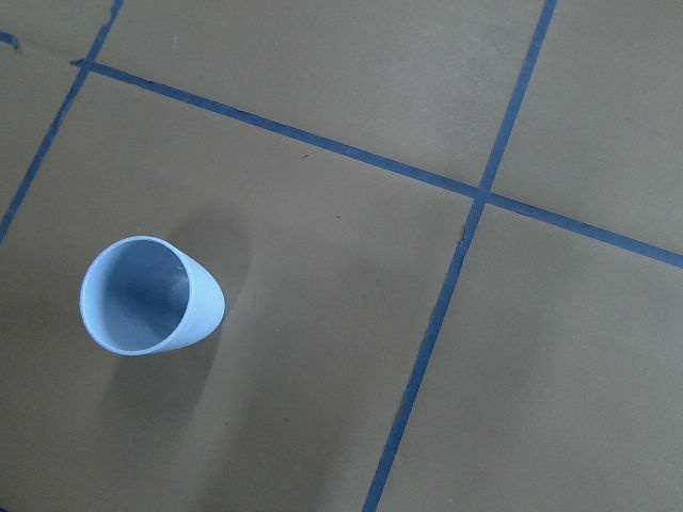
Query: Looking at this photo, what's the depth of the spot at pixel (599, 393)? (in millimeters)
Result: About 390mm.
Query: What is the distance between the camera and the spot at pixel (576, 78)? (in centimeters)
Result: It's roughly 44.1cm from the lens.
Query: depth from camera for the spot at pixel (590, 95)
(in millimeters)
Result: Maybe 437mm.
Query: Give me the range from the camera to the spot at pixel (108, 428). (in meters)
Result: It's roughly 0.415m from the lens.
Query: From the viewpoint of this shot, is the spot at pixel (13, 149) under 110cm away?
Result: Yes
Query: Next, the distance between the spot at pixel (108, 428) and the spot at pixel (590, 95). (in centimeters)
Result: It comes to 50.7cm.
